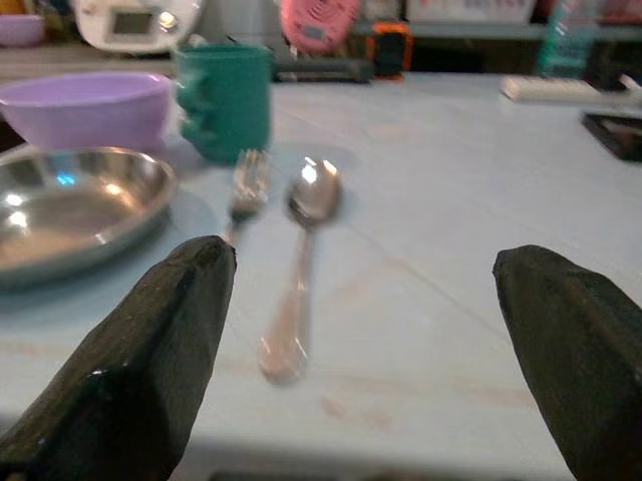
Need depth of the fork seen at <243, 190> from the camera. Answer in cm.
=> 31.6
If I drew a straight line from pixel <169, 350> to the fork seen at <243, 190>, how long would it be? Answer in cm.
=> 26.1
What's the range from the camera to the spoon seen at <301, 251>? Answer in cm.
=> 25.3
Could you estimate how far pixel <335, 193> is from the camera? Answer in cm.
=> 29.3
Determine the distance from the spoon seen at <301, 251> to pixel <379, 156>. Answer in cm.
=> 17.8
Answer this for the image: pixel <129, 43> closer to the camera than pixel <379, 156>?
=> nope
how far away is pixel <169, 350> from the camera in this shot
Answer in cm.
=> 6.3
